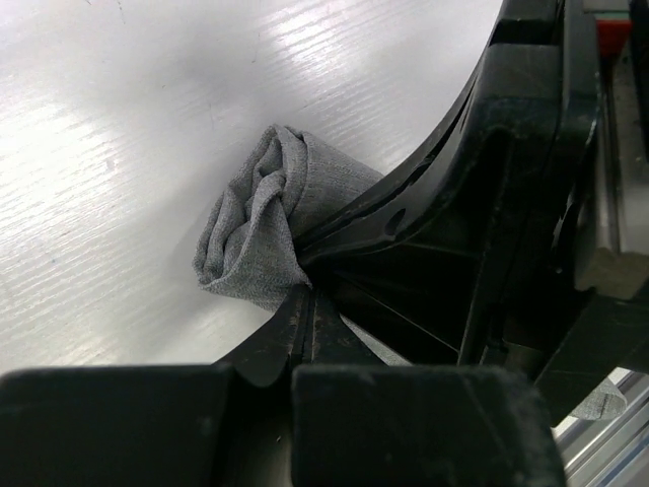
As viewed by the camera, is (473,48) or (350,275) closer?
(350,275)

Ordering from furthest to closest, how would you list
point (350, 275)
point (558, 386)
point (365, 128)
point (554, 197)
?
point (365, 128) → point (350, 275) → point (558, 386) → point (554, 197)

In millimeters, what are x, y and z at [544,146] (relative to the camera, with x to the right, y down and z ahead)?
(32, -15, 59)

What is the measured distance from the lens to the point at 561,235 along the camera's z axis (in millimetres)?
71

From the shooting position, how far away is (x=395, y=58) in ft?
0.595

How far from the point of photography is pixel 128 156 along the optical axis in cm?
14.7

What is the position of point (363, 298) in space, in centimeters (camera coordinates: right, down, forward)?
(1.3, 1.7, 14.0)

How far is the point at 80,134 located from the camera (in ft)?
0.458

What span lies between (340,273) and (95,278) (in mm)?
96

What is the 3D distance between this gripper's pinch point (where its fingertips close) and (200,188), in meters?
0.062

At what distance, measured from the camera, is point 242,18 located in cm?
15.2

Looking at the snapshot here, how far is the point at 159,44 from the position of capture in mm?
143

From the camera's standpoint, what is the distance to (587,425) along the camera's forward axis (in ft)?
1.074

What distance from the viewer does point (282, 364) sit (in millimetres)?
77

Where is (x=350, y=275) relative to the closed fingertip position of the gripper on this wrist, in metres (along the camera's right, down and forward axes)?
(0.013, -0.007, -0.017)

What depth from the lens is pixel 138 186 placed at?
0.496 feet

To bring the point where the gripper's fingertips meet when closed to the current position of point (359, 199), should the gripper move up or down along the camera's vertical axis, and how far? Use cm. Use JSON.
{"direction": "up", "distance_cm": 3.3}

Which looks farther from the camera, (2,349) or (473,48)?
(473,48)

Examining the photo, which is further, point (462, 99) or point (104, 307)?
point (104, 307)

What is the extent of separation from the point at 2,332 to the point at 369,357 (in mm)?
143

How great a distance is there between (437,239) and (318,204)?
0.244ft

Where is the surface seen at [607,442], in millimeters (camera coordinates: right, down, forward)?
(247, 170, 345)

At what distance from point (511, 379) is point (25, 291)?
16.8 cm

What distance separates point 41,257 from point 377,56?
0.159 meters

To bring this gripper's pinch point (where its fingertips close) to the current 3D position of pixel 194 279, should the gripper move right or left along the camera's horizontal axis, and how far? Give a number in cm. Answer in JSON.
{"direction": "left", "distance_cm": 5.1}

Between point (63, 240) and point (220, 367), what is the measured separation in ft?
0.461

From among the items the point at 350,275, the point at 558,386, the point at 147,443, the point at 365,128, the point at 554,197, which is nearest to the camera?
the point at 147,443
